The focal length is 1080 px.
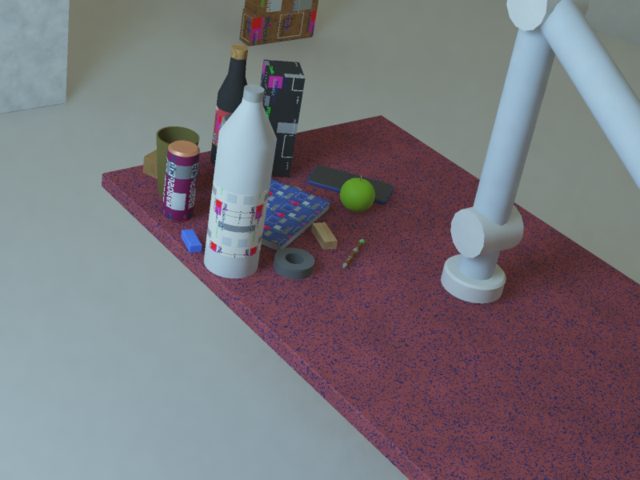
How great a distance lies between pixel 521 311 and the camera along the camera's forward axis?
1769mm

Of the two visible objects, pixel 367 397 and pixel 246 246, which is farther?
pixel 246 246

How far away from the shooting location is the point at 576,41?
1.48 meters

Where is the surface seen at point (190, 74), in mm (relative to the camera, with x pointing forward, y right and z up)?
(3981, -480, 613)

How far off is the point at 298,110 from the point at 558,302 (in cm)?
57.6

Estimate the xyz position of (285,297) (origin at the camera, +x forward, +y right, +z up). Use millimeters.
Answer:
(1699, -55, -90)

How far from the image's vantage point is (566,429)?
1.53 m

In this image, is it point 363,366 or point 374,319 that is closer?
point 363,366

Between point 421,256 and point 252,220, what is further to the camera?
point 421,256

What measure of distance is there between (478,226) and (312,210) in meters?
0.34

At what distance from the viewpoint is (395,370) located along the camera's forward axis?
1.58 metres

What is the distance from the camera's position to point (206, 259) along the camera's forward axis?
173.2 centimetres

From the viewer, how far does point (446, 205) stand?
2037mm

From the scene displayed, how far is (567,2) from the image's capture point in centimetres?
151.1

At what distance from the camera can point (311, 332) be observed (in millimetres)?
1631

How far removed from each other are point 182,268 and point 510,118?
1464 mm

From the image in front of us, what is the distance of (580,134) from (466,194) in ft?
6.99
